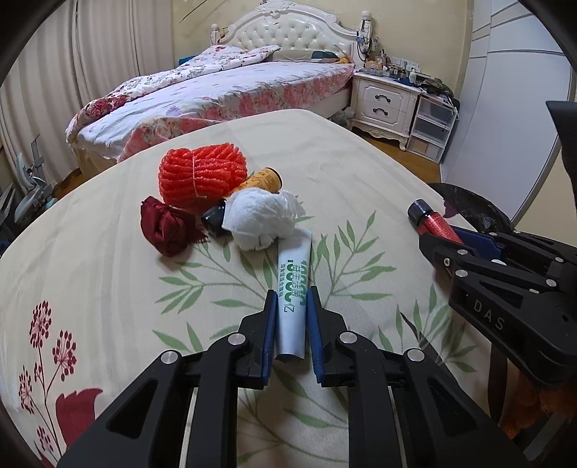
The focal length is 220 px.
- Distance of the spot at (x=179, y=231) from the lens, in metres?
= 0.142
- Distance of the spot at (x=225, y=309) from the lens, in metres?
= 0.125
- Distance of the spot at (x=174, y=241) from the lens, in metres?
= 0.141
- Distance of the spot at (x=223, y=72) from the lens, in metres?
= 0.971
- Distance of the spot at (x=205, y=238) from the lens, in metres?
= 0.160
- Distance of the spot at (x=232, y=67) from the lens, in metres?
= 1.186
